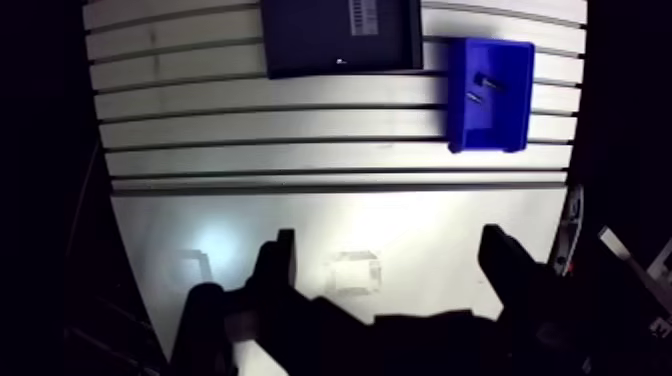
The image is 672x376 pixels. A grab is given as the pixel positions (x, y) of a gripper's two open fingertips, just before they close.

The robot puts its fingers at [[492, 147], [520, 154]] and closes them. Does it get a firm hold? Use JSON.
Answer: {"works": false, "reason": "off_balance"}

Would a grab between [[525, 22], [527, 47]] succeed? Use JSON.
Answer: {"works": false, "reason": "finger_hits_object"}

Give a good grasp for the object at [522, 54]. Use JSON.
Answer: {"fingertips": [[444, 82], [473, 80]]}

